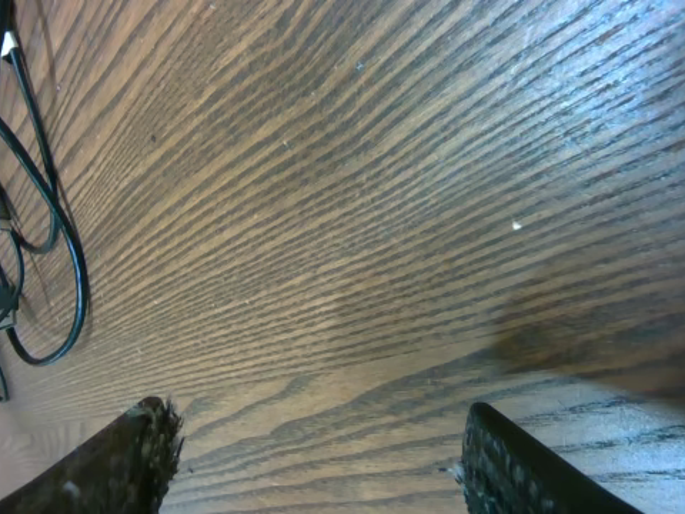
The estimated depth of point 411,82 from the camera is 10.0 cm.
Point 326,317 is at a depth of 13.9 cm.
From the lens, point 246,333 is about 16.6 cm away.
Between point 278,156 and point 174,263, the lens is nearest to point 278,156.
Relative to the camera, point 77,207 sits at a depth of 21.5 cm.
